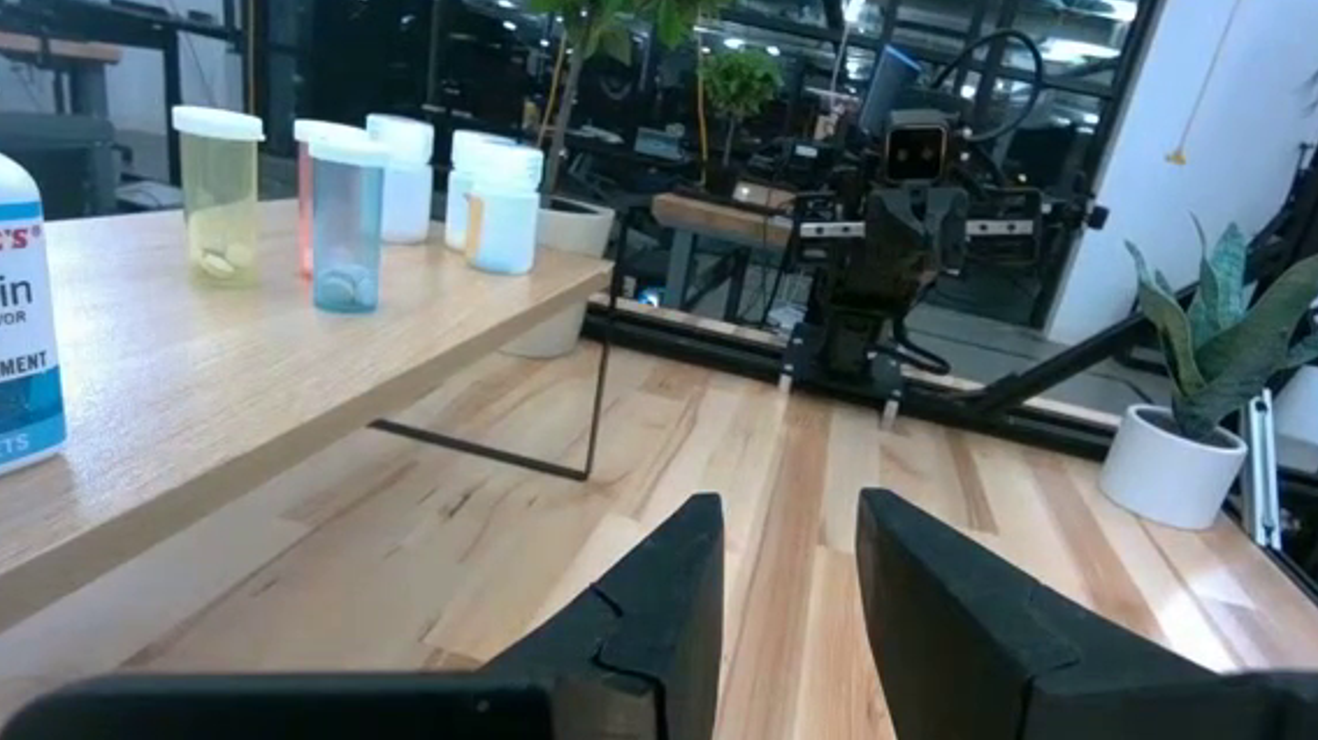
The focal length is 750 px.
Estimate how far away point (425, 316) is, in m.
0.30
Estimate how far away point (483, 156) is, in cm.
38.2
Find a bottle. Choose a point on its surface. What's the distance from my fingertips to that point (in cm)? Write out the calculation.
Where the fingertips would meet: pixel (789, 526), depth ~ 11.0 cm
Bottle: pixel (19, 425), depth ~ 14.9 cm
Forward = object depth - fingertip depth = 14.9 - 11.0 = 3.9 cm
Right of the fingertips ~ -15.0 cm
Down from the fingertips ~ -1.3 cm
Total distance = sqrt(forward**2 + right**2 + down**2) = sqrt(3.9**2 + (-15.0)**2 + (-1.3)**2) = 15.6 cm
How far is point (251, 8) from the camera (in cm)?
338.7
